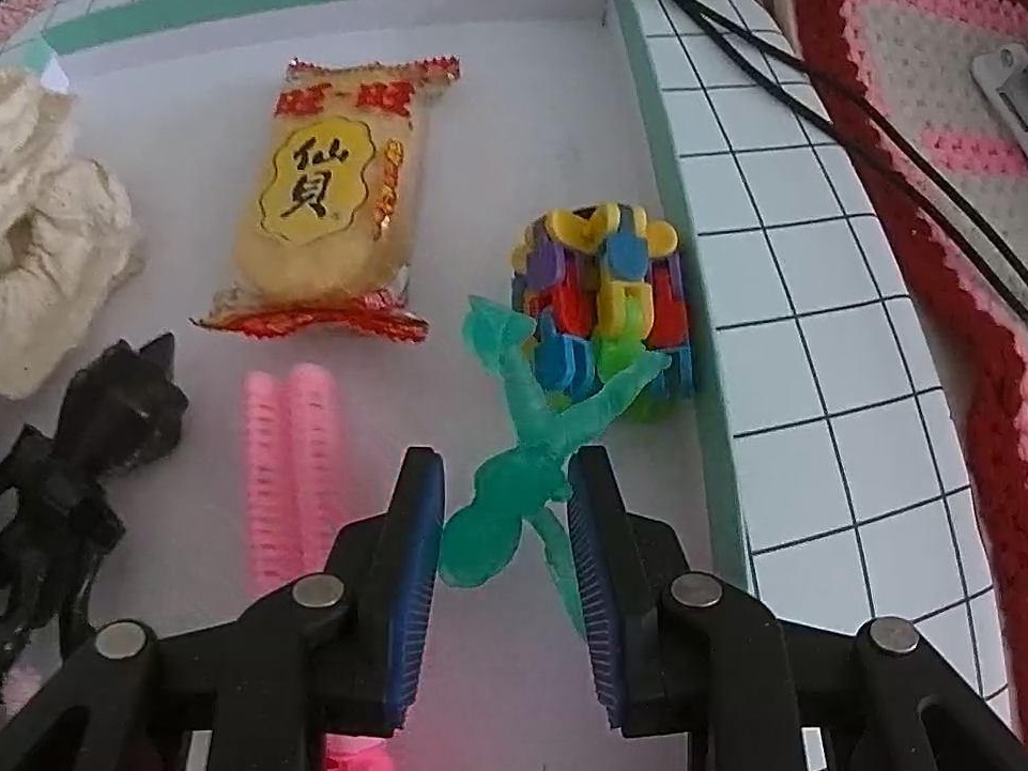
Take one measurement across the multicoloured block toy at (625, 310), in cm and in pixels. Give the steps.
Physical size ≈ 3.2 cm
Opposite edges: (536, 322), (685, 303)
Size in pixels = √((685 − 536)² + (322 − 303)²) = 150 px
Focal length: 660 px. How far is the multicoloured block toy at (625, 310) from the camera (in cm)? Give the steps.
Depth = focal length × physical size / size in pixels = 660 × 3.2 / 150 = 14.1 cm
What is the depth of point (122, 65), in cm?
22.4
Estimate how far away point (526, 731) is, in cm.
11.9
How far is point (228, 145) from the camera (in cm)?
20.0
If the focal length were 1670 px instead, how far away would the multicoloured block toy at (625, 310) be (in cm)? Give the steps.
Depth = focal length × physical size / size in pixels = 1670 × 3.2 / 150 = 35.6 cm
